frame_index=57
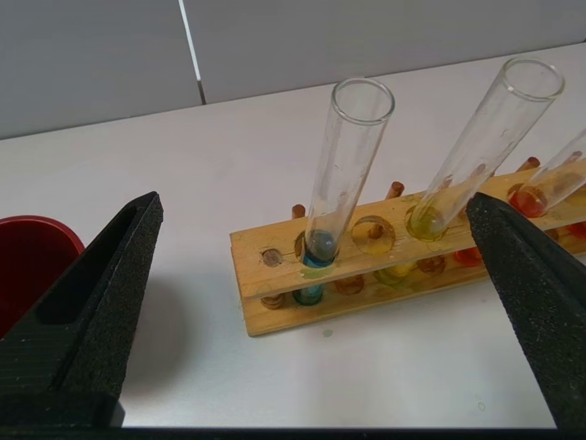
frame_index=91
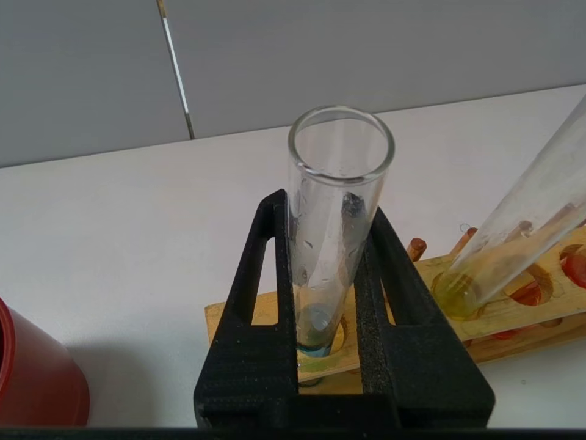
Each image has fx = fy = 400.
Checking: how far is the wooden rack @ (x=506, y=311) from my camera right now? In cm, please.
15.9 centimetres
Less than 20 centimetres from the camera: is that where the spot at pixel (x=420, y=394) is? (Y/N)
Y
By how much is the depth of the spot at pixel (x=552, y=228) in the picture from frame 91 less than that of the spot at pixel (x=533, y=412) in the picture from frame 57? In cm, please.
14.3 centimetres
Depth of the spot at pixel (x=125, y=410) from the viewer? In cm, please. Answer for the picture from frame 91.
21.5 centimetres
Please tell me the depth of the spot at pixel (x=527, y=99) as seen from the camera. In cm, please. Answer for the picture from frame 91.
37.8 centimetres
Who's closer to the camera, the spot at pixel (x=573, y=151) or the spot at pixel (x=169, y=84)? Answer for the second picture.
the spot at pixel (x=573, y=151)
